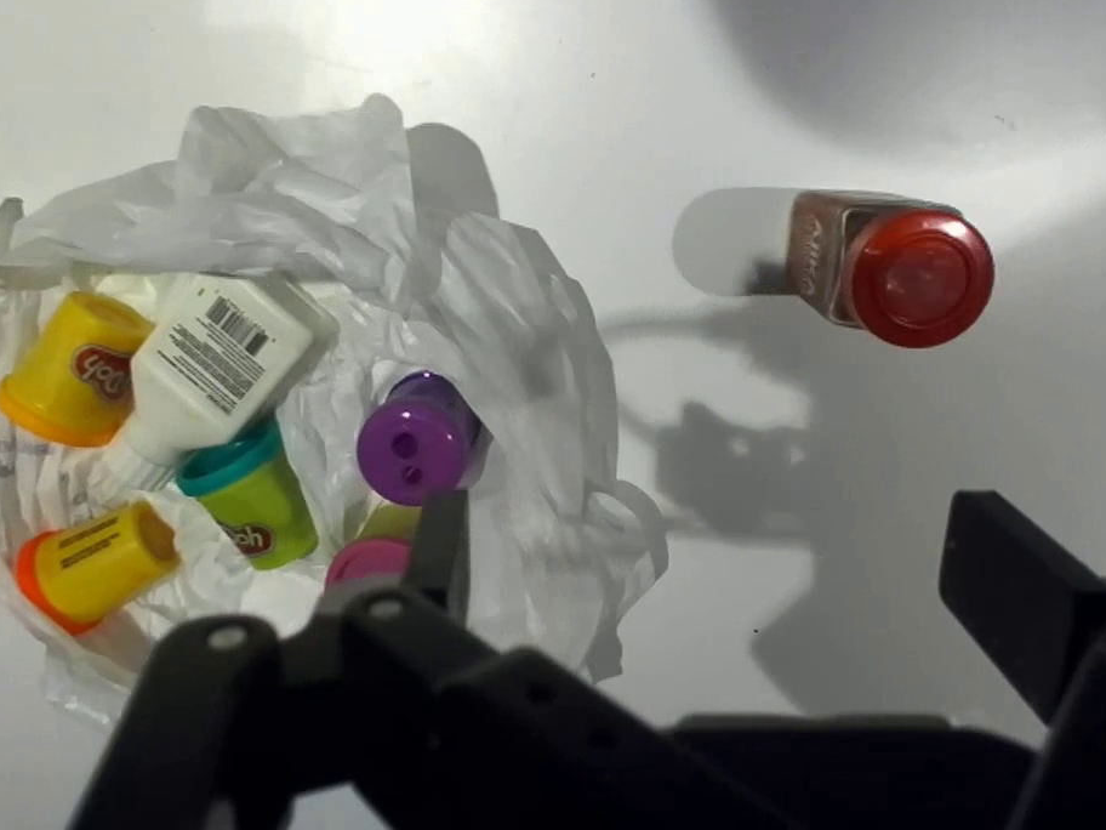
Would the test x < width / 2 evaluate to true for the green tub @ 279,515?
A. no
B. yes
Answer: B.
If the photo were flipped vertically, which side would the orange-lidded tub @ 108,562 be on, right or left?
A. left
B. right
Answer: A.
